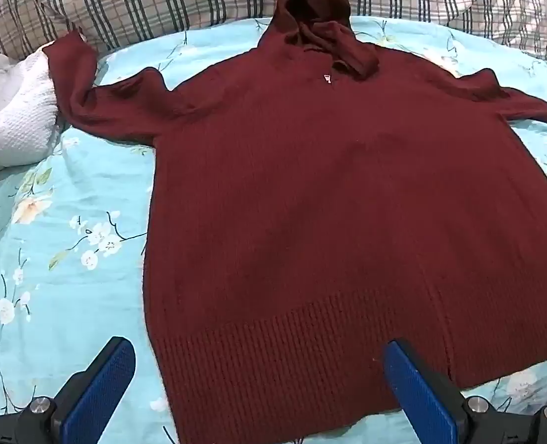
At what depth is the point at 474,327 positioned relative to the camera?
7.84 inches

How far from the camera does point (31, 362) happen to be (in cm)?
20.5

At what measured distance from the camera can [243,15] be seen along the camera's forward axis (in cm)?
54.4

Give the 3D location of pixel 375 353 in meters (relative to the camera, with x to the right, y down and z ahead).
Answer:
(0.075, 0.093, 0.198)

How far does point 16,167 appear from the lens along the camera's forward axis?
1.263ft

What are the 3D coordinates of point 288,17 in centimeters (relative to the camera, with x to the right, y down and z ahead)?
(3.3, -41.0, 51.5)

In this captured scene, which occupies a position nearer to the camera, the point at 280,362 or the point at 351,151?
the point at 280,362

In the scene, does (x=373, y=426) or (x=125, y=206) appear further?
(x=125, y=206)

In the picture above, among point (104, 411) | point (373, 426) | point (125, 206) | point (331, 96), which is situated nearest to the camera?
point (104, 411)

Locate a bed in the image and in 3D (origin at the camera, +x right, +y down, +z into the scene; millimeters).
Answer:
(17, 275), at (-304, 55, 268)

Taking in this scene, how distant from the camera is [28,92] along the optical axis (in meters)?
0.386

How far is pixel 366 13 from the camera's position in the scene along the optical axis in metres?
0.553

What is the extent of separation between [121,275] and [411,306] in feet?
0.853

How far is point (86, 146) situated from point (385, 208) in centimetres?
41.4

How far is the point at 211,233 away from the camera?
0.902 feet

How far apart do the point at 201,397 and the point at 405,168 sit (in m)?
0.297

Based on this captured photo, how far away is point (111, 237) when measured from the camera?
0.298m

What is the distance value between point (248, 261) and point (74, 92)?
0.459 meters
